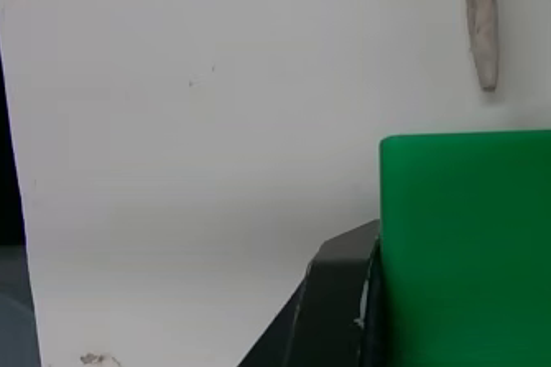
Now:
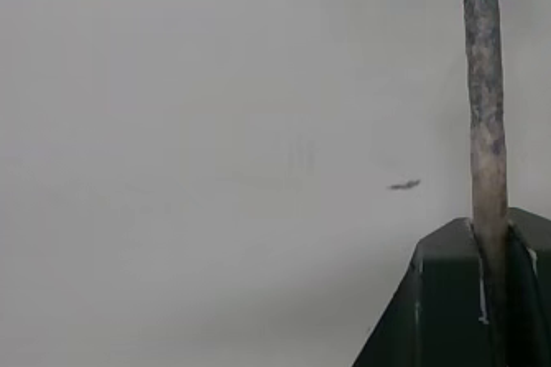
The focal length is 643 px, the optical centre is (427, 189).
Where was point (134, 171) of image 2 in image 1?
[276, 57]
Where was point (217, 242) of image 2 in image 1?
[369, 144]
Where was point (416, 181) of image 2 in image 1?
out of view
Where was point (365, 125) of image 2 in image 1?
[549, 15]
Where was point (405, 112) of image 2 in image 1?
out of view
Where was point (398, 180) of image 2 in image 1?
out of view
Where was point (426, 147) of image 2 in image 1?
out of view
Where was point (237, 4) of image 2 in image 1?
out of view
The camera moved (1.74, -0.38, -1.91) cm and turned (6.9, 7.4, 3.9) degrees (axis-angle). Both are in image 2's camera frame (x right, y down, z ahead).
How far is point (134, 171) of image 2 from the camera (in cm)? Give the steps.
Match in image 1: (276, 57)
Lens distortion: small
With the camera's turn undone = (276, 57) rotated by (-6.9, -7.4, -3.9) degrees = (182, 146)
Shift in x = 182 - 134 = 48 px
Pixels from centre = 182 - 427 = -245 px
Depth = (focal length * move right - pixels from centre * move ahead) / shift = (643 * 1.74 - (-245) * (-1.91)) / 48 = (1118.82 - 467.95) / 48 = 650.87 / 48 = 13.6 cm
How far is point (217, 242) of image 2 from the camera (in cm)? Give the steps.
Match in image 1: (369, 144)
Lens distortion: small
With the camera's turn undone = (369, 144) rotated by (-6.9, -7.4, -3.9) degrees = (284, 228)
Shift in x = 284 - 217 = 67 px
Pixels from centre = 284 - 427 = -143 px
Depth = (focal length * move right - pixels from centre * move ahead) / shift = (643 * 1.74 - (-143) * (-1.91)) / 67 = (1118.82 - 273.13) / 67 = 845.69 / 67 = 12.6 cm
